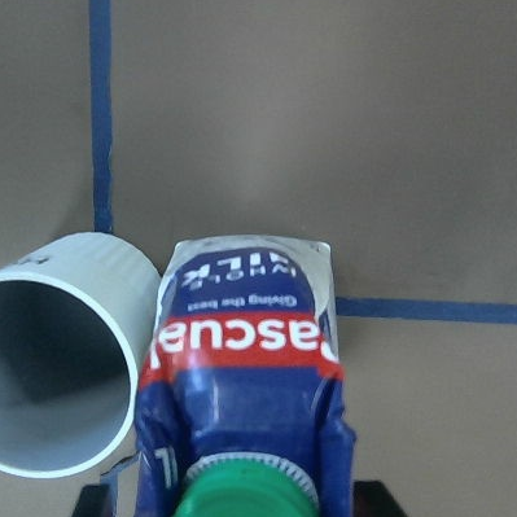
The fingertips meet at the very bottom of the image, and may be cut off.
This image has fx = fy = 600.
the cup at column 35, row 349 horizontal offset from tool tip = 8.8 centimeters left.
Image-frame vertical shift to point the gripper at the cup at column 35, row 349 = Up.
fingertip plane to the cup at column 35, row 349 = 14.3 centimeters.
